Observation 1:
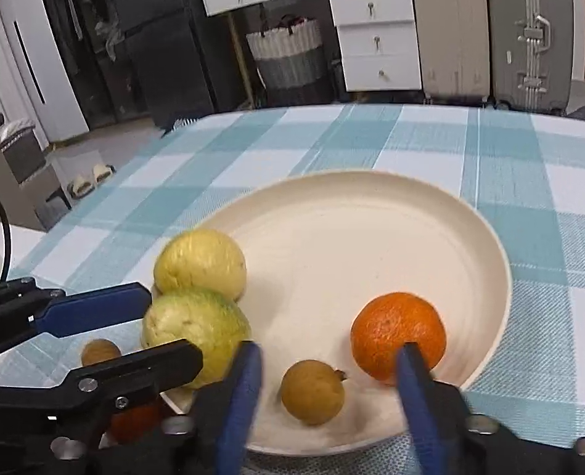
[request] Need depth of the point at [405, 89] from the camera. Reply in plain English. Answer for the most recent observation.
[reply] From the lens, the point at [405, 89] is about 67.1 in away.
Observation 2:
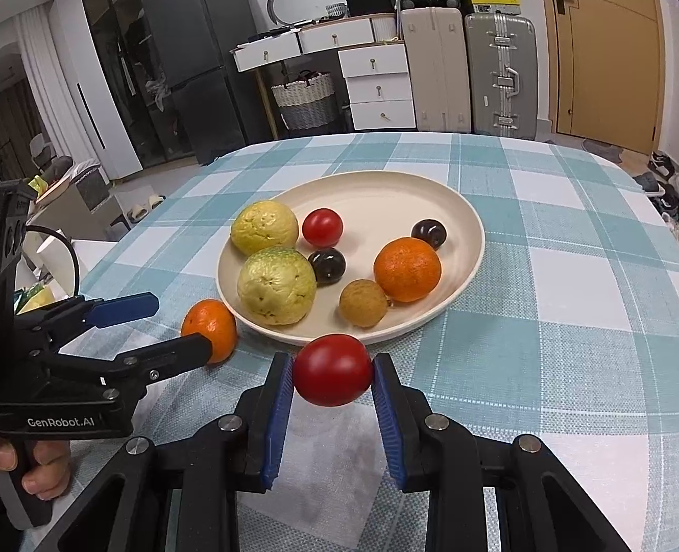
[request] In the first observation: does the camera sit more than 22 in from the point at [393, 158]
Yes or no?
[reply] no
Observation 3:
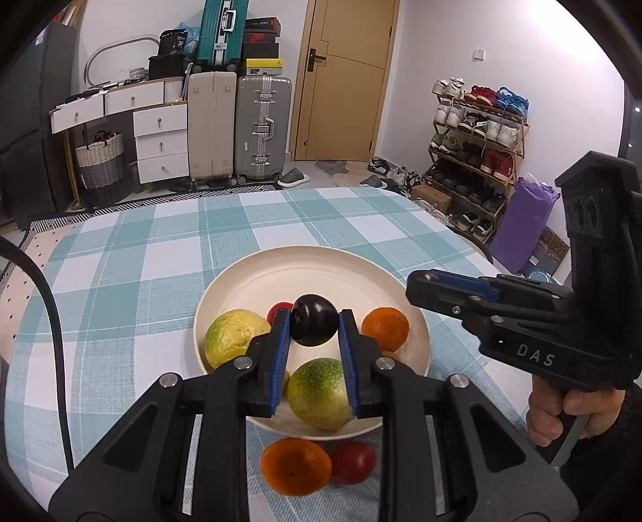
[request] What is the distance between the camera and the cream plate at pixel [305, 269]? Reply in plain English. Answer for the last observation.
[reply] The distance from the camera to the cream plate at pixel [305, 269] is 12.4 in.
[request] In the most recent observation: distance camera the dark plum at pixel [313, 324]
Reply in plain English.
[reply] The depth at the dark plum at pixel [313, 324] is 4.8 in.
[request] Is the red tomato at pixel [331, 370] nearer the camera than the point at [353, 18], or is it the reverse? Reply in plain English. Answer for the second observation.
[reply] For the red tomato at pixel [331, 370] versus the point at [353, 18], closer to the camera is the red tomato at pixel [331, 370].
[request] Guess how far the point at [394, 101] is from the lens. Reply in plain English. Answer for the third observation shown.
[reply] The distance from the camera to the point at [394, 101] is 91.5 in.
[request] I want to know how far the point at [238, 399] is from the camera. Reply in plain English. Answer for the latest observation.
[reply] The point at [238, 399] appears at a camera distance of 2.4 in.
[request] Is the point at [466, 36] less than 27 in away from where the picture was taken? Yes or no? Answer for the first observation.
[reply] no
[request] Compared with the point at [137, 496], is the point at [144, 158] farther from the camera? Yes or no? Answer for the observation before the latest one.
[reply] yes
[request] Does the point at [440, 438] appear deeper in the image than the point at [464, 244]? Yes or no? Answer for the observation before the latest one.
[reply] no
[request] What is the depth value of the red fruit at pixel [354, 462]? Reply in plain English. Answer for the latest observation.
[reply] The red fruit at pixel [354, 462] appears at a camera distance of 4.9 in.
